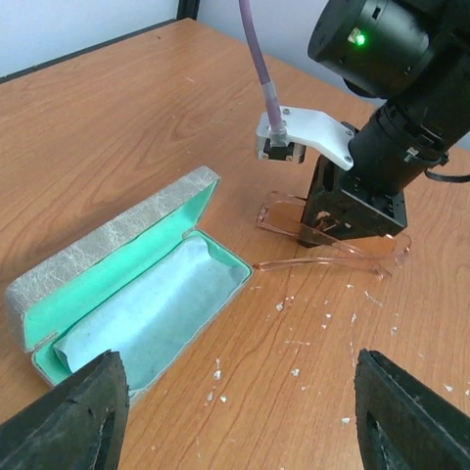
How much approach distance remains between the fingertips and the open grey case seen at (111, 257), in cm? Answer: 12.5 cm
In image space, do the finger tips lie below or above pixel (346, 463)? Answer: Above
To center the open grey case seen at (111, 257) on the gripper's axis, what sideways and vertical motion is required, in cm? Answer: 7.5 cm to the left and 3.3 cm down
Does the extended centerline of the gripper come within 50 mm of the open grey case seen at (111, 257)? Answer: No
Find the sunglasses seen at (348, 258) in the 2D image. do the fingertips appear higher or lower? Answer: Lower
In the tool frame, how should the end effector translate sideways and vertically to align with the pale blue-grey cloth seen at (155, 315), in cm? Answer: 6.0 cm to the left and 9.5 cm down
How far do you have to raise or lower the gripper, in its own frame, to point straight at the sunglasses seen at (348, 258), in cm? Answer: 10.7 cm down
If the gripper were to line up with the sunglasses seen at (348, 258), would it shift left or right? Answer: Right
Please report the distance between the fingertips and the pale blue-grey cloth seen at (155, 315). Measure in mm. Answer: 189 mm
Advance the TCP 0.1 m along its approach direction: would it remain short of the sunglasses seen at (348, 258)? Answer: Yes
